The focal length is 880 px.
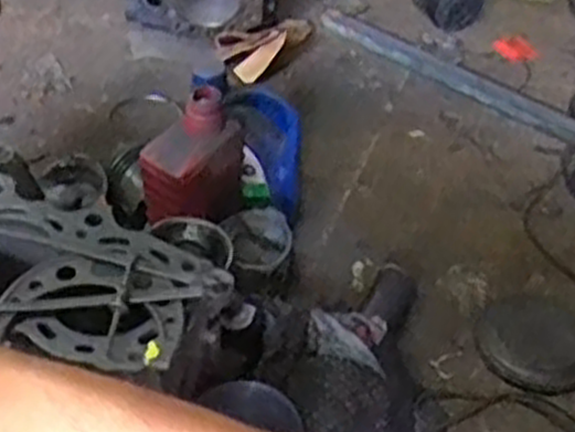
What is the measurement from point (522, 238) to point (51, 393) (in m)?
0.932

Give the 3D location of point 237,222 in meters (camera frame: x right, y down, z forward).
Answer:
(-0.057, 0.007, 1.005)

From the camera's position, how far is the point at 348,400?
0.864 meters

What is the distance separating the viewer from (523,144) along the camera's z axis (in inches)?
48.77

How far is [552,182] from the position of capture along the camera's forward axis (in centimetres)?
117.8

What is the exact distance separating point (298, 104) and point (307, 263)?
11.70 inches

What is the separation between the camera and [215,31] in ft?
4.401

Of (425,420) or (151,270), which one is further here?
(425,420)

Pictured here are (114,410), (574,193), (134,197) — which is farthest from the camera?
(574,193)

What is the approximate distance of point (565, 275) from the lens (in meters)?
1.058

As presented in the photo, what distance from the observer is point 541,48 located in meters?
1.435

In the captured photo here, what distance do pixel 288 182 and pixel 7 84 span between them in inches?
20.07

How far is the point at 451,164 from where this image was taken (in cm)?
122.9

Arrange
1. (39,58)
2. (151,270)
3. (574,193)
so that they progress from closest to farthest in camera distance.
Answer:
1. (151,270)
2. (574,193)
3. (39,58)

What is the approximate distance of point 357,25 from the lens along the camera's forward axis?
141.7cm

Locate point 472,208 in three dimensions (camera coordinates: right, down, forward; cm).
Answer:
(24.4, -1.0, 116.1)

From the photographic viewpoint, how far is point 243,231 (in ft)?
3.286

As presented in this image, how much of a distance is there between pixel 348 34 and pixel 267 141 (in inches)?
17.71

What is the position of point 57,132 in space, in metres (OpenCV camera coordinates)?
(-0.317, -0.116, 1.212)

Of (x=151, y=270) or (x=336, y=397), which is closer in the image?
(x=151, y=270)

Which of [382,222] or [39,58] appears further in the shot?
[39,58]

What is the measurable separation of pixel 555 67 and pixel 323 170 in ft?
1.506

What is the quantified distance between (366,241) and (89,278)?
0.513 metres
